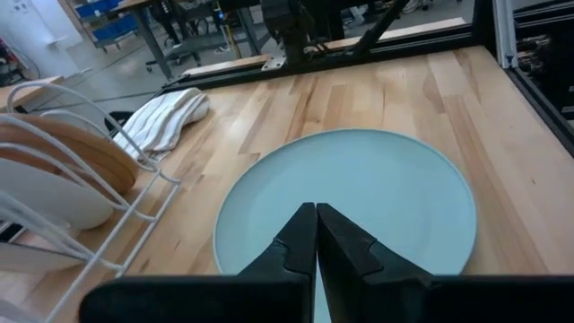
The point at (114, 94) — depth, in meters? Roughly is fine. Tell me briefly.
From the lens, the point at (114, 94) is about 3.84 meters away.
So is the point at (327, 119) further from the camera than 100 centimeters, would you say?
No
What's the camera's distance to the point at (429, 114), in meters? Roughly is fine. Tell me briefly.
The point at (429, 114) appears at a camera distance of 0.42 meters.
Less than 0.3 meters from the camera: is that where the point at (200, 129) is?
No
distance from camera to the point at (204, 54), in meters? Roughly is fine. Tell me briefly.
From the viewpoint of this photo, the point at (204, 54) is 3.63 meters away.
